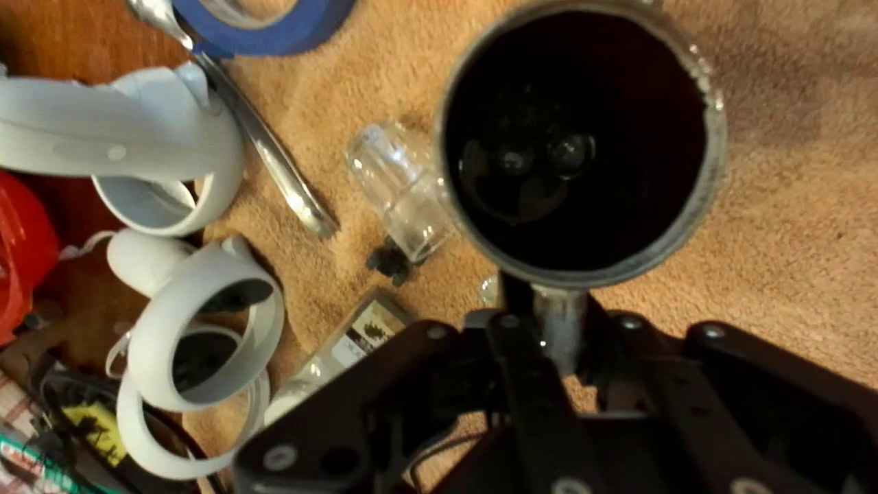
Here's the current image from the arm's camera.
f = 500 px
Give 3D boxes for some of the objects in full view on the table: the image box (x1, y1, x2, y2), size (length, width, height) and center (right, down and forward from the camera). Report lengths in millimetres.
- clear plastic container: [346, 122, 455, 263]; [69, 39, 38]; [-14, -34, 264] mm

